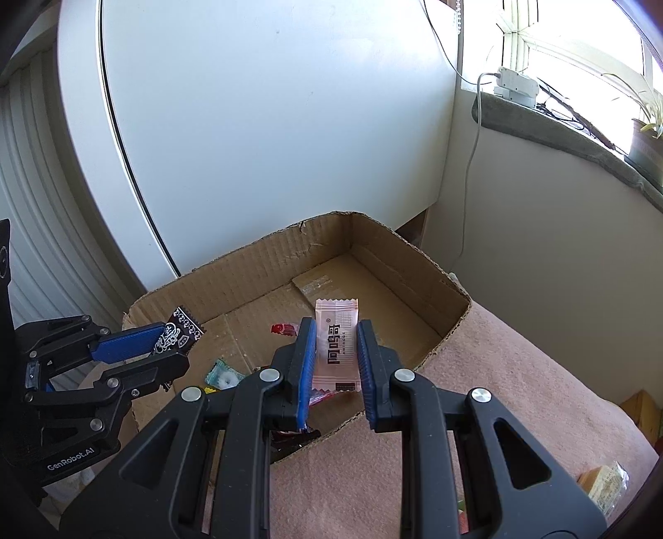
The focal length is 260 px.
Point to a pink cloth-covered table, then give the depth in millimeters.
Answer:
(518, 373), 180 millimeters

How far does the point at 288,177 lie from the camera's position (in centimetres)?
29.2

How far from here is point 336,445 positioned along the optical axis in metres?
0.157

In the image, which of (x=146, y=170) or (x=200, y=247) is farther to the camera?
(x=200, y=247)

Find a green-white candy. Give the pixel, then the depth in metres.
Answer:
(224,375), 0.187 metres

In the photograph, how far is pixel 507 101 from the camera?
14.35 inches

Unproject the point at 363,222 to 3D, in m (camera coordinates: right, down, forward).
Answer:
(0.031, -0.041, 0.262)

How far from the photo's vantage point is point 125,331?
0.115 meters

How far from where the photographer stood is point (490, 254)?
0.562 m

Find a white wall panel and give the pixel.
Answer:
(249, 125)

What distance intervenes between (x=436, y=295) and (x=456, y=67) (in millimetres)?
529

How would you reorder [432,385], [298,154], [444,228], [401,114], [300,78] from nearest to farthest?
[432,385], [300,78], [298,154], [401,114], [444,228]

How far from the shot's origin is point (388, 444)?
0.155m

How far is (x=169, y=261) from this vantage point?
23.1 centimetres

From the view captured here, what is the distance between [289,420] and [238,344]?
0.571 feet

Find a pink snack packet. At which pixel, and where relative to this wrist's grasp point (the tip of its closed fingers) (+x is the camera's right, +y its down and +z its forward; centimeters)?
[337, 346], offset (0.1, 0.6, -0.7)

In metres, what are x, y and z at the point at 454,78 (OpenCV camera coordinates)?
(0.270, -0.409, 0.410)

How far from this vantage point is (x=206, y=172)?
0.713 ft

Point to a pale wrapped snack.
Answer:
[609, 489]

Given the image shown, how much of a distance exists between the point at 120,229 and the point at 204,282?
9.9cm

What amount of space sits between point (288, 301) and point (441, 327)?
0.152 m

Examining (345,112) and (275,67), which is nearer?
(275,67)
